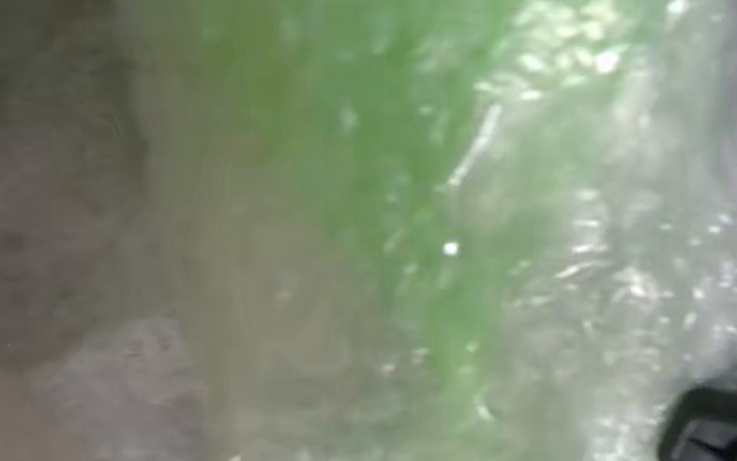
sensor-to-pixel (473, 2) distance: 2.8 inches
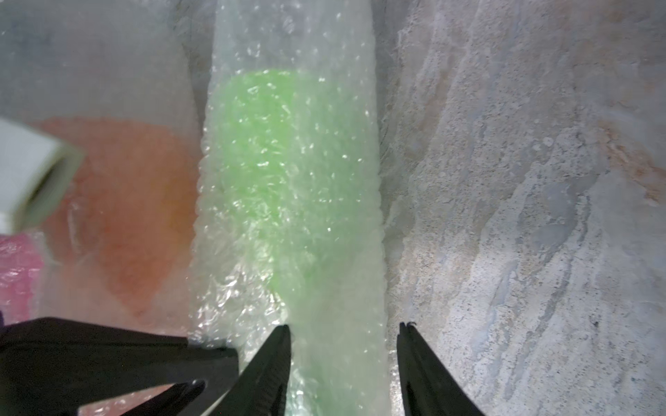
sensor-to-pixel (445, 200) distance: 6.5 inches
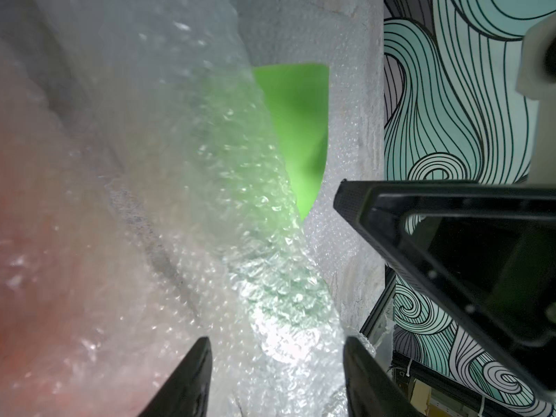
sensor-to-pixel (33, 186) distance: 4.3 inches
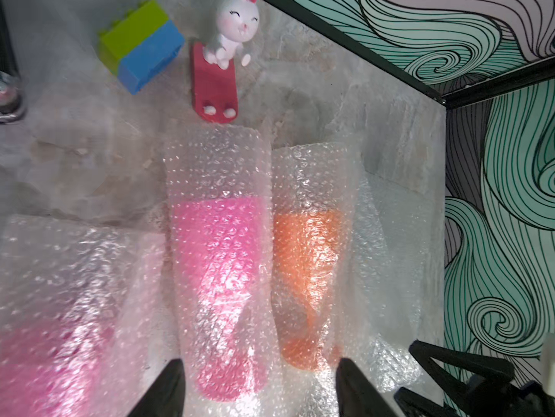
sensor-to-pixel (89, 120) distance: 8.8 inches
